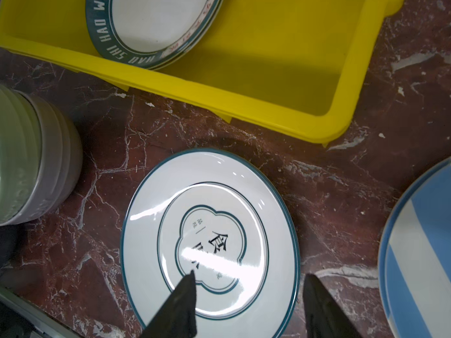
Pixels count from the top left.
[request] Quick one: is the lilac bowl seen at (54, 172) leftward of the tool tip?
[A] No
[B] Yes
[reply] [B]
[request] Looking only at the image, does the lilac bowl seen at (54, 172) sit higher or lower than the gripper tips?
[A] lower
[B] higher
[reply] [B]
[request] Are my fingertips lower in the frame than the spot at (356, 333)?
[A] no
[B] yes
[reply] [A]
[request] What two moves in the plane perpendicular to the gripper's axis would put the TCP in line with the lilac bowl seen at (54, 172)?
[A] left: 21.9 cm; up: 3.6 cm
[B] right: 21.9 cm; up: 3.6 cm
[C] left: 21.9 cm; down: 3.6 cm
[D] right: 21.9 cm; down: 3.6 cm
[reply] [C]
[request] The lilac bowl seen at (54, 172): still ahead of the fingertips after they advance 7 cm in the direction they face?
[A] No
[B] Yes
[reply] [B]
